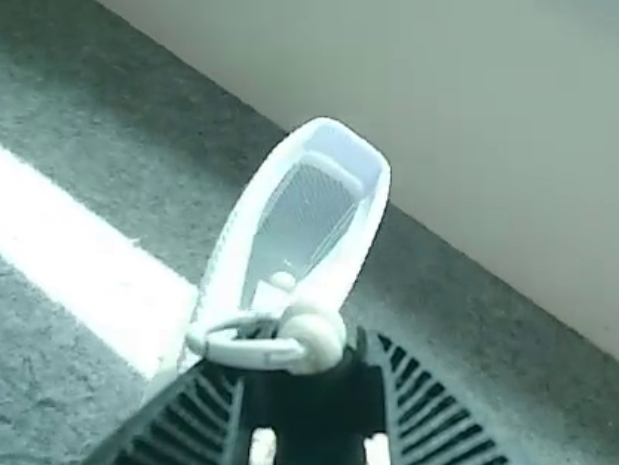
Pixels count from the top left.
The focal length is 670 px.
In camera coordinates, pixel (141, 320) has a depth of 15.9 inches.
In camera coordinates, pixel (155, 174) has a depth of 19.4 inches.
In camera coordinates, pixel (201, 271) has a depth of 17.5 inches.
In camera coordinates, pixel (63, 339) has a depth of 14.9 inches.
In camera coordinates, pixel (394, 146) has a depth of 20.1 inches.
